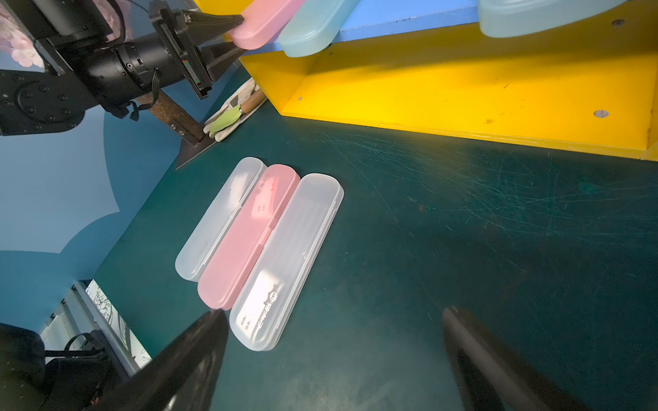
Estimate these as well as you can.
The side offset from the fingertips to the counter pink case at [231, 263] works out to 150 mm left.
The along-axis distance from the fingertips to the counter pink case at [231, 263] works out to 197 mm.
